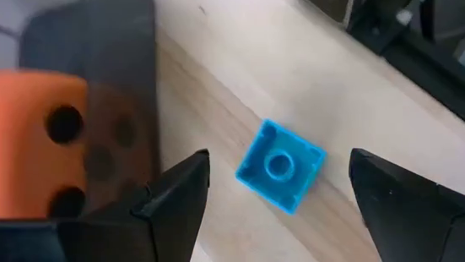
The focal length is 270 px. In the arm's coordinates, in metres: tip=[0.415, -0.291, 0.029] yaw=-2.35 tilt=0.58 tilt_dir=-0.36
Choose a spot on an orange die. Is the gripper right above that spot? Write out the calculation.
Orange die: pixel (47, 139)
Where the gripper would land: (291, 160)
Offset right in the image ≈ -0.081 m
Offset up in the image ≈ 0.008 m
Image right, in the arm's axes = (cos(yaw), sin(yaw)) = (cos(-2.35), sin(-2.35)) = (-0.703, -0.711)
Image up, in the arm's axes = (-sin(yaw), cos(yaw)) = (0.711, -0.703)
Move = offset right * image right + offset up * image up = -0.081 * (-0.703, -0.711) + 0.008 * (0.711, -0.703) = (0.063, 0.052) m
Goal = tip + move = (0.415, -0.291) + (0.063, 0.052) = (0.478, -0.239) m
Length of the move = sqrt(0.063^2 + 0.052^2) = 0.082 m
Lined up (within 0.02 m)? 0.082 >= 0.02, so no
